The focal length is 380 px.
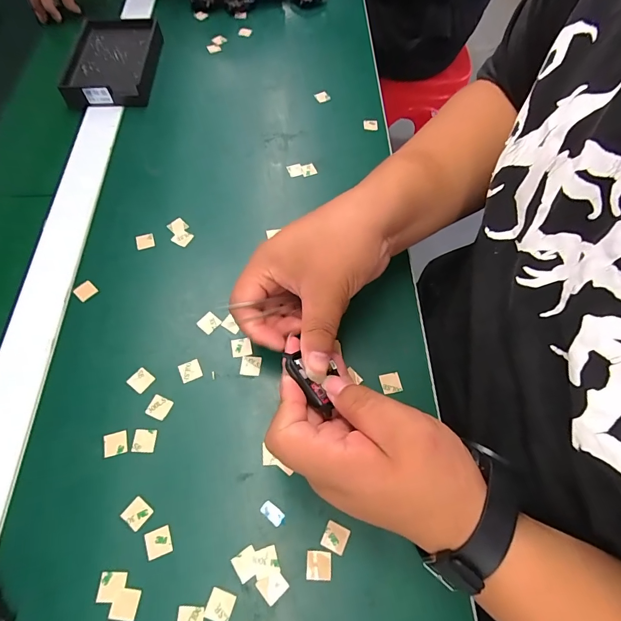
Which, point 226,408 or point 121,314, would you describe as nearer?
point 226,408

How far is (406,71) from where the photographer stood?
0.902m

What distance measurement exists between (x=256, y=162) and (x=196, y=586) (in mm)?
365

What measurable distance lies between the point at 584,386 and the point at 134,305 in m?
0.319

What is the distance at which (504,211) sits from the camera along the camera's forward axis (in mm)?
258

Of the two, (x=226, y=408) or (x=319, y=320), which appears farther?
(x=226, y=408)

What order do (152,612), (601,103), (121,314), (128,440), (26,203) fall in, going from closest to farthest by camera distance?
(601,103)
(152,612)
(128,440)
(121,314)
(26,203)

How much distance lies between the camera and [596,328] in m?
0.189

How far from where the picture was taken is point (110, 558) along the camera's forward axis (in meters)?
0.240

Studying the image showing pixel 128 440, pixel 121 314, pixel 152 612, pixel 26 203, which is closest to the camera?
pixel 152 612

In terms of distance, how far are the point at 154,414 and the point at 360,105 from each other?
39.5 centimetres

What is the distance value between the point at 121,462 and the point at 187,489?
0.051 m

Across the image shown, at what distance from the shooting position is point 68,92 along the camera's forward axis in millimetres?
416

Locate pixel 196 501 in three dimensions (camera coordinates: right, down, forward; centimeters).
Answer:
(-7.7, 12.8, 25.5)

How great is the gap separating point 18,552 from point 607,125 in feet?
1.338

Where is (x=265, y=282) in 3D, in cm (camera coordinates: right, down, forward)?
(-3.1, -1.9, 26.6)

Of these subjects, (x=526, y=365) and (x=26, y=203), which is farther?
(x=26, y=203)

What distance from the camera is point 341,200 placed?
10.50 inches

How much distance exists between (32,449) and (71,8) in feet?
1.903

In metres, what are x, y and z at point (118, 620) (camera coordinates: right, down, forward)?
(-0.114, 0.184, 0.226)

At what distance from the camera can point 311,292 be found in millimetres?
255

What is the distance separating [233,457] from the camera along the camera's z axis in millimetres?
268

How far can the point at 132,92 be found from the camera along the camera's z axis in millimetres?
423
